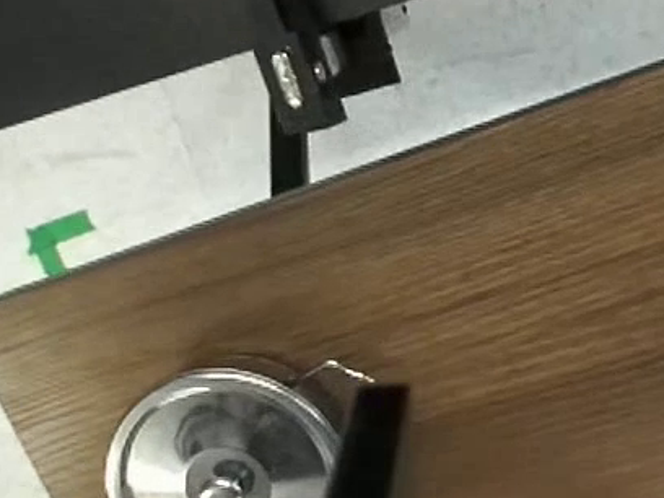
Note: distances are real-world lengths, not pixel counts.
[request] Let me check the distance from point (521, 90) to point (100, 0). A rough figure will do.
[reply] 749 millimeters.
[request] How far away from the viewer does point (370, 308) sit? A rough figure will do.
[reply] 492 millimeters.
[request] Looking at this photo, what's the depth of point (396, 327)? A rough figure will do.
[reply] 492 millimeters.
